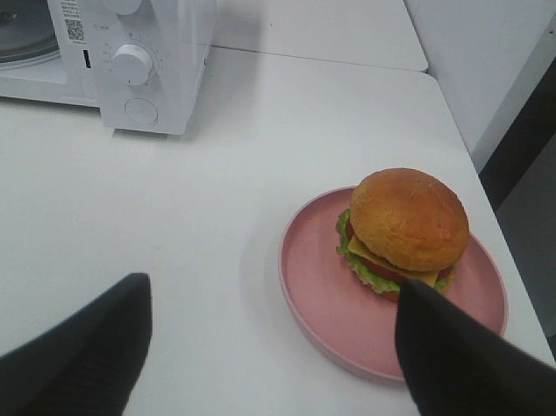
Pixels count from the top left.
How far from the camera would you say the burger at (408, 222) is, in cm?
34.8
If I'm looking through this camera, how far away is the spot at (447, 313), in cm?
10.3
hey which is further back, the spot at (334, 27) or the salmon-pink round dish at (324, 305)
spot at (334, 27)
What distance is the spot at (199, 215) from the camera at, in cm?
44.7
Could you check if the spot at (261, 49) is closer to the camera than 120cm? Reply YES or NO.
YES.
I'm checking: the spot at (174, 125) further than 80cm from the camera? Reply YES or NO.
NO.
